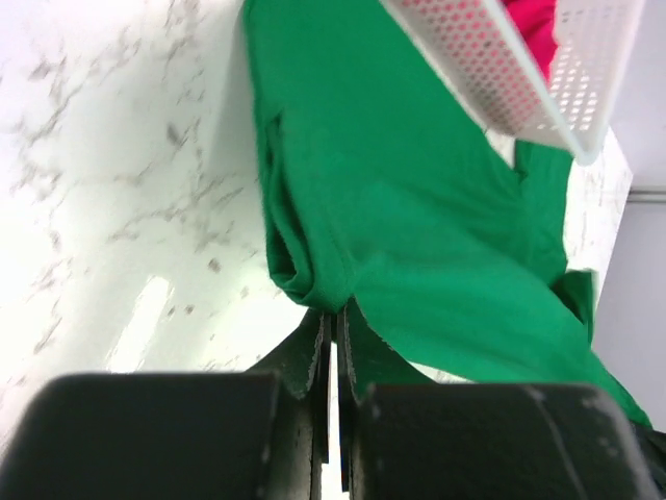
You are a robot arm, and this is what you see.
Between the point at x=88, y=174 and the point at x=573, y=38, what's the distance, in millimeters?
Looks like 516 mm.
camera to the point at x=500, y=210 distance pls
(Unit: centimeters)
47.2 cm.
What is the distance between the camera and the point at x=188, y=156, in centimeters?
The point at x=188, y=156 sits about 26.0 cm away.
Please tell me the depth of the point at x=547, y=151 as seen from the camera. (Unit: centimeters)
Somewhere near 55.2 cm.
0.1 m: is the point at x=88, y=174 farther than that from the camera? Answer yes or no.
Yes
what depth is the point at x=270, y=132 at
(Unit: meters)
I'd estimate 0.274 m.
